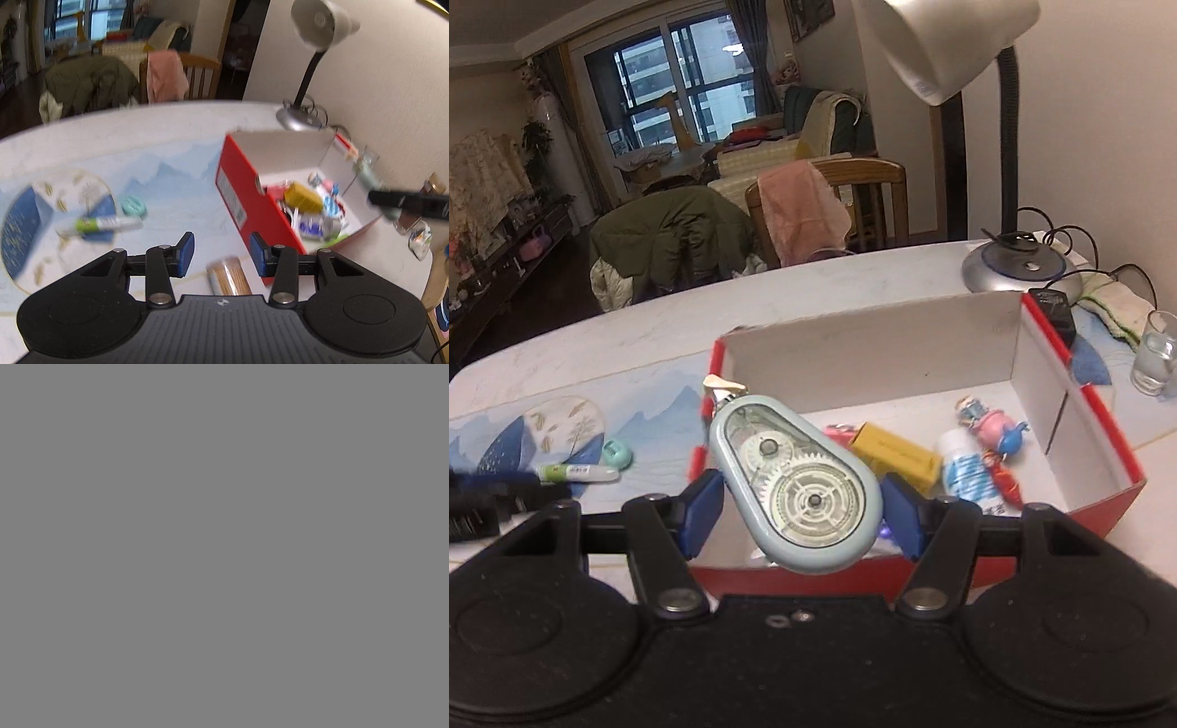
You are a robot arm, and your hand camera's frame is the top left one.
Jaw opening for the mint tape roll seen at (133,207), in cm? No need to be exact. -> Approximately 3 cm
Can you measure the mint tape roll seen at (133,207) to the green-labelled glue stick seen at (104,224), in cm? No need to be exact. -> Approximately 5 cm
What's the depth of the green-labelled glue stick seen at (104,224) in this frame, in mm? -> Approximately 263 mm
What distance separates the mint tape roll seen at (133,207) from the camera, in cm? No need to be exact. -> Approximately 29 cm
